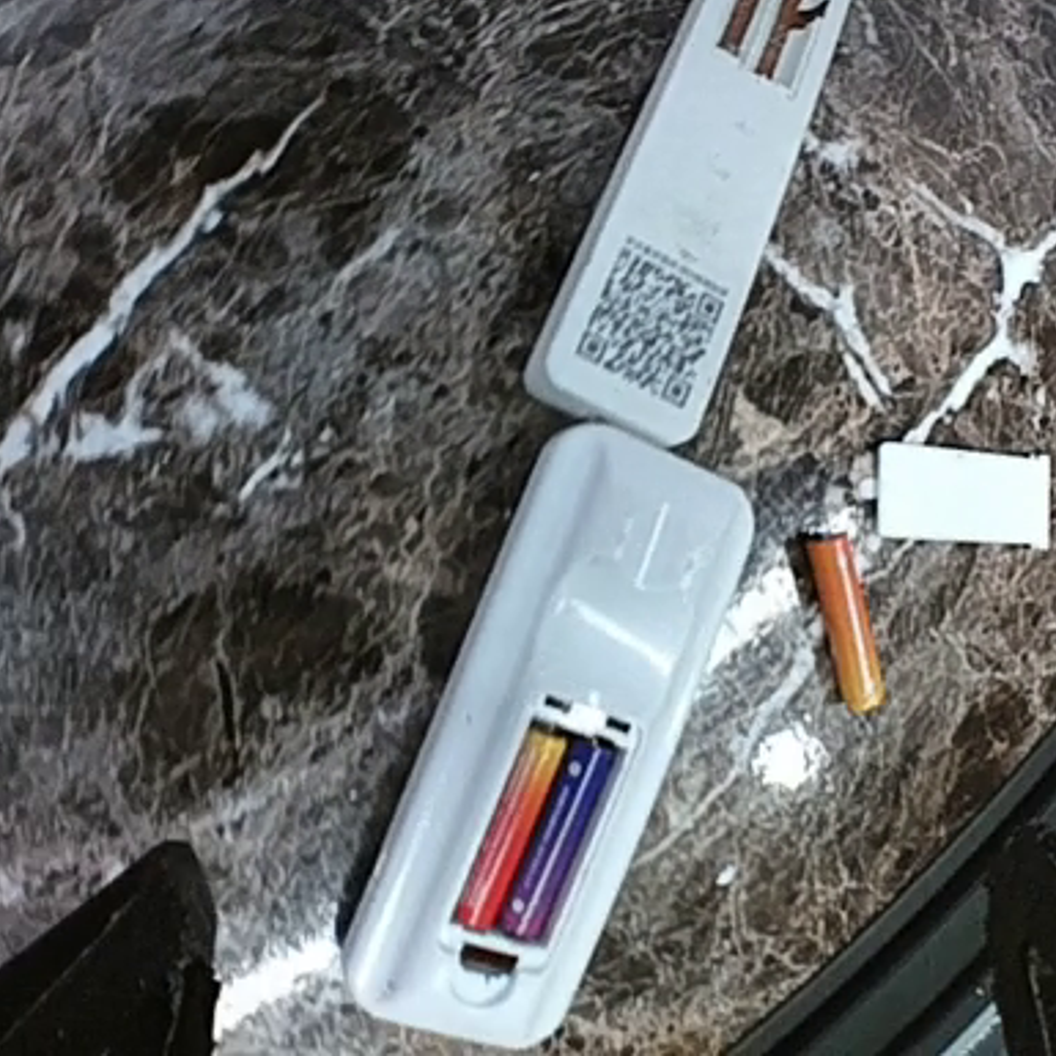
Query: What gripper opening do I need for the QR label? Answer in a sentence.
Result: It's about 24 mm across.
Query: Tell me the distance between the camera and the QR label. Tell me briefly.
Result: Around 192 mm.
Query: Range to the purple battery at pixel [585, 774]? Tell me briefly.
Result: Roughly 175 mm.
Query: How far is it from the purple battery at pixel [585, 774] over to the white casing at pixel [615, 577]? Tell me briefly.
Result: About 40 mm, straight-line.
Query: I need the actual distance from the orange battery at pixel [829, 549] to the QR label at pixel [656, 314], not the on-screen one. Tell me briefly.
Result: roughly 70 mm
